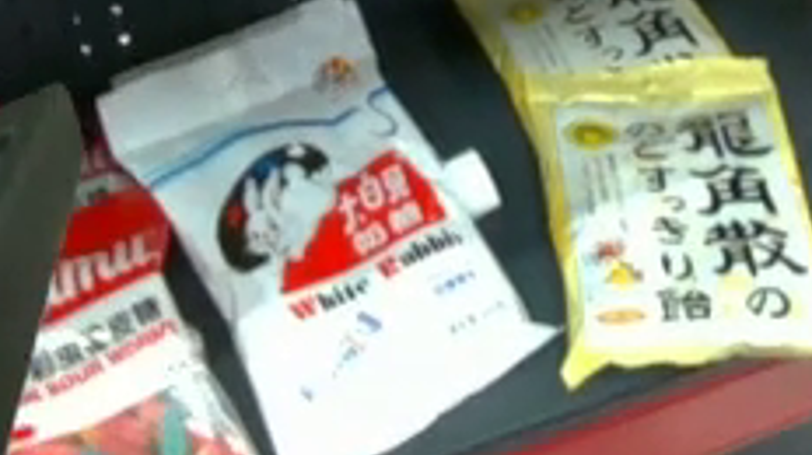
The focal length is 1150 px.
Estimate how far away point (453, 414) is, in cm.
50.8
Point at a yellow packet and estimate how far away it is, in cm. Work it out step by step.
Position in the image: (691, 250)
Opposite edges: (555, 234), (805, 199)
Size in pixels = √((805 - 555)² + (234 - 199)²) = 252 px
True size ≈ 12.4 cm
Distance from the camera = focal length · true size / size in pixels = 1150 · 12.4 / 252 = 56.6 cm
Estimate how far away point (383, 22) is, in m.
0.683
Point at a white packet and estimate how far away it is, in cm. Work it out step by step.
Position in the image: (260, 131)
Opposite edges: (214, 293), (437, 162)
Size in pixels = √((437 - 214)² + (293 - 162)²) = 259 px
True size ≈ 12.2 cm
Distance from the camera = focal length · true size / size in pixels = 1150 · 12.2 / 259 = 54.2 cm
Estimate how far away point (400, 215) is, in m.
0.534
